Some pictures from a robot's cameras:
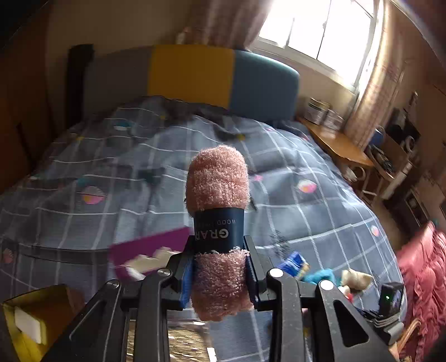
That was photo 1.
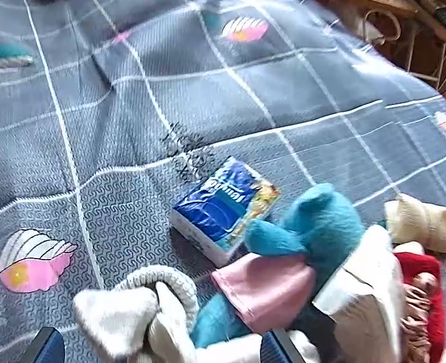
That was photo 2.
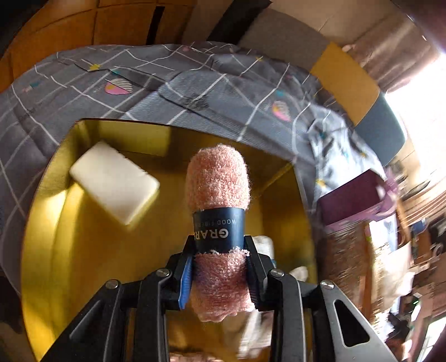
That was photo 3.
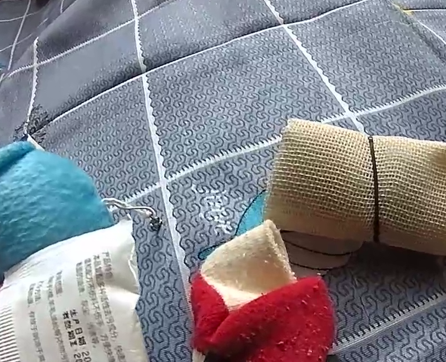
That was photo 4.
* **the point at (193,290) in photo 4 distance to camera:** 11 centimetres
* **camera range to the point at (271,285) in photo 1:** 7 centimetres
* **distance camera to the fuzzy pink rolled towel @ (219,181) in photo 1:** 10 centimetres
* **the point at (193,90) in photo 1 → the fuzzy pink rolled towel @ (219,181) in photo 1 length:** 75 centimetres
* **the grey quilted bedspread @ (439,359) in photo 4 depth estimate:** 10 centimetres
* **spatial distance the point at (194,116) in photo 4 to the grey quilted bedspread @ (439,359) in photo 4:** 18 centimetres
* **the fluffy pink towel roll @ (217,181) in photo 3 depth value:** 10 centimetres
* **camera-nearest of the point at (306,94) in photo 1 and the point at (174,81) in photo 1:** the point at (174,81) in photo 1
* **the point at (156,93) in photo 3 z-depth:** 25 centimetres
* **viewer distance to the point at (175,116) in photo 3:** 25 centimetres
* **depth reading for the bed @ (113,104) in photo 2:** 30 centimetres
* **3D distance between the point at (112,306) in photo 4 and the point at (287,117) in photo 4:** 14 centimetres
